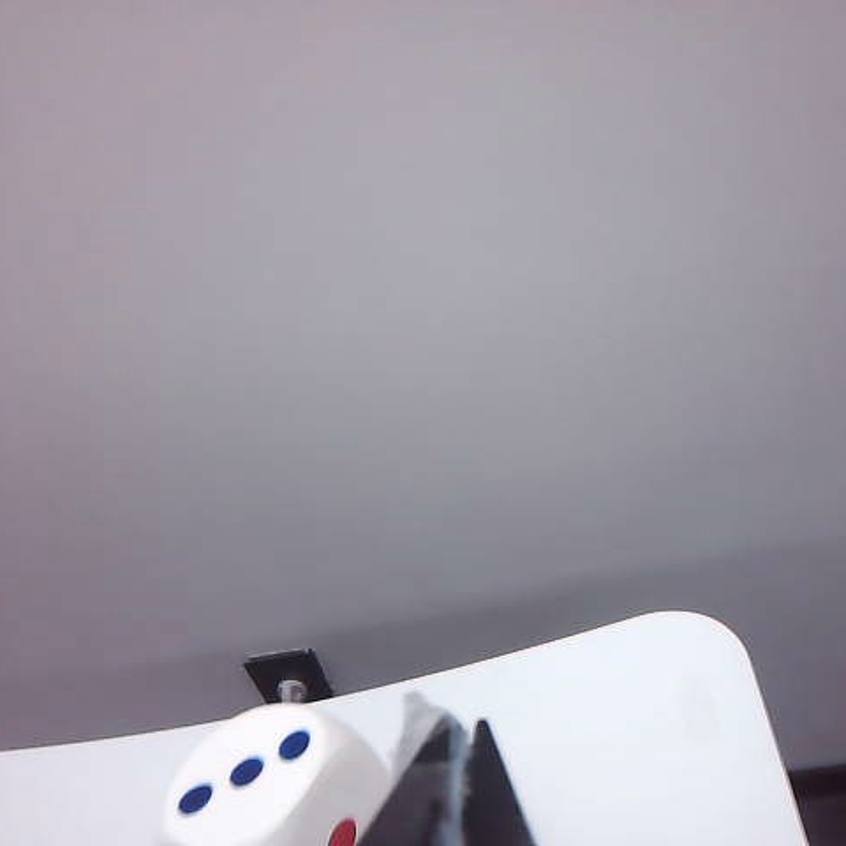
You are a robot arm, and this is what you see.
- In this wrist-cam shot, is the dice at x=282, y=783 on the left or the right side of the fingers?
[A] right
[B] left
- [B]
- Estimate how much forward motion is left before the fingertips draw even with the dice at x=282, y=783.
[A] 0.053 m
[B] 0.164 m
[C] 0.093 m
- [B]
